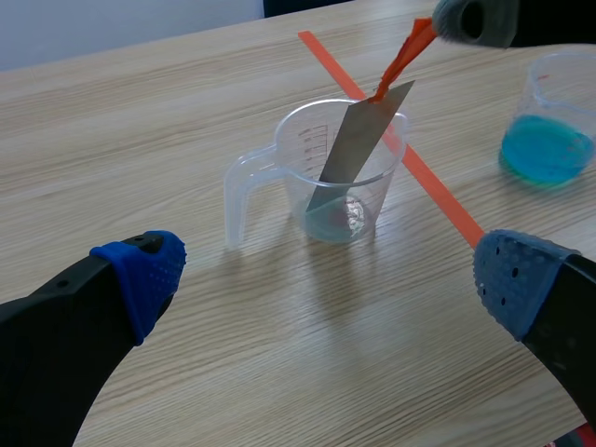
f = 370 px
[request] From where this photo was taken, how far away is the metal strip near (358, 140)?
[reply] About 24.5 cm.
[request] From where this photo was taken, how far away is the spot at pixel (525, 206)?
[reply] About 33.0 cm.
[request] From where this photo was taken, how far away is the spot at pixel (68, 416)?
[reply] About 7.2 cm.
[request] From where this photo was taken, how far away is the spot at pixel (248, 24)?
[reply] About 51.8 cm.
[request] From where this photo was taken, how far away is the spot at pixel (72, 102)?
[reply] About 42.1 cm.
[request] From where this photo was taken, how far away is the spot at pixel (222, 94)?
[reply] About 42.7 cm.
